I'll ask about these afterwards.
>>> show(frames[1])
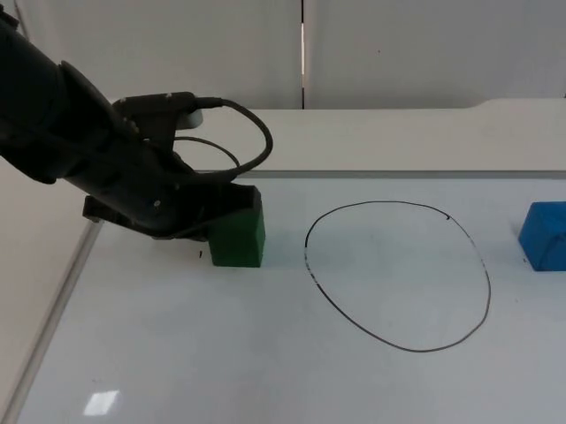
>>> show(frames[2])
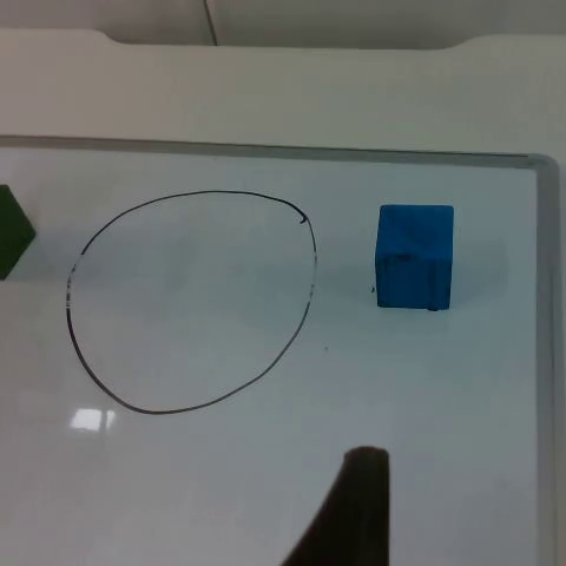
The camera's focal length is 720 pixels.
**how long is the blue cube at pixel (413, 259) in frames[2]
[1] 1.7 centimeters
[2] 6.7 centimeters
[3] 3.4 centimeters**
[2]

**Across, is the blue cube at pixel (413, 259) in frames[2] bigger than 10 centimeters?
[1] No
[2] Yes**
[1]

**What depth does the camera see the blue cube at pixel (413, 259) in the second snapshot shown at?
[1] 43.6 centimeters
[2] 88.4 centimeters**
[1]

